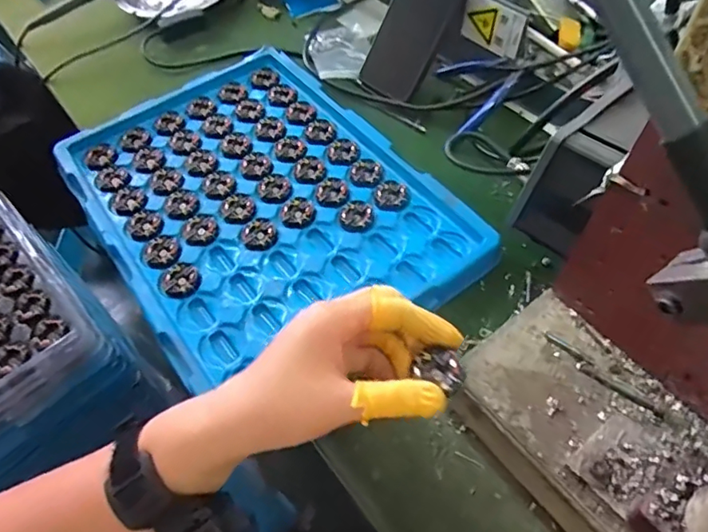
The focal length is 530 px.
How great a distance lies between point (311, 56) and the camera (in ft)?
2.10

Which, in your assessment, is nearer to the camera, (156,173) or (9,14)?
(156,173)

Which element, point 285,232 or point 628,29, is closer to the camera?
point 628,29

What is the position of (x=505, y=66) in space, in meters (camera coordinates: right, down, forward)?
(0.156, -0.205, 0.557)

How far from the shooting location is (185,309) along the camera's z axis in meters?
0.45

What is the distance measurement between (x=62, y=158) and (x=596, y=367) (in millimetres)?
515

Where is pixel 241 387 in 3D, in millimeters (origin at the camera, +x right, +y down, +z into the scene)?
(-62, 67, 290)

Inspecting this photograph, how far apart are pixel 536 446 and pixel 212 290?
0.28m

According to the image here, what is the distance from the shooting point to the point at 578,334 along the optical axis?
364 mm

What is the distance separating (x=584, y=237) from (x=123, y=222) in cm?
39.4

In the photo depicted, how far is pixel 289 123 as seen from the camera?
0.57 metres

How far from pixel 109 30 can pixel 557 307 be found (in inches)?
26.87

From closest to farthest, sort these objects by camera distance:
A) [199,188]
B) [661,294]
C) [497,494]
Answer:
[661,294], [497,494], [199,188]

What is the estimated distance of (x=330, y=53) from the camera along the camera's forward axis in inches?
25.50

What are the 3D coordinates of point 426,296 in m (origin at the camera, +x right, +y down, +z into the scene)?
(0.058, 0.025, 0.426)

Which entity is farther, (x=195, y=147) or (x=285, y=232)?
(x=195, y=147)

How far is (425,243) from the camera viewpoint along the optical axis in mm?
469

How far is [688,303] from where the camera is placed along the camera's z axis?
0.651ft

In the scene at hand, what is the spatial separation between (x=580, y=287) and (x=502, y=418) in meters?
0.11

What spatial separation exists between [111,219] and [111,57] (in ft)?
0.94

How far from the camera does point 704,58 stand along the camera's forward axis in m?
0.24

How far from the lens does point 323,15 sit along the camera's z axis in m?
0.70

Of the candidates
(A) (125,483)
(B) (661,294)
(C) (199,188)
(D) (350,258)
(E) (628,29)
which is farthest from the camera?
(C) (199,188)
